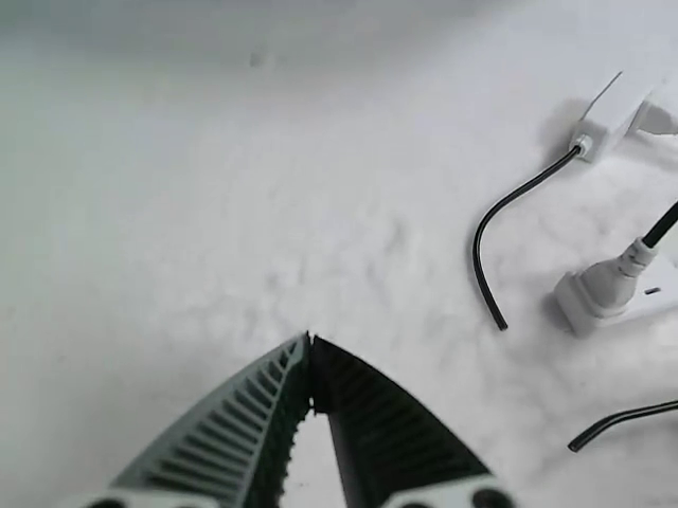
Q1. What distance is pixel (664, 436) from the camera at?
A1. The camera is 0.194 m from pixel (664, 436).

Q2. Which has more distance from the camera: pixel (146, 443) or pixel (316, 162)?
A2. Farther: pixel (316, 162)

Q3. Camera-to-pixel (43, 137) range?
A3. I'd say 0.329 m.

Q4. I want to know how far pixel (592, 73) is from the camera.
A4. 0.316 m.

Q5. ok so pixel (68, 315) and pixel (668, 83), which one is further away from the camera in this shot
A5. Pixel (668, 83) sits farther back.

Q6. I need the actual distance from pixel (668, 83) to pixel (43, 137), not the on-screen one.
A6. About 0.415 m, straight-line.

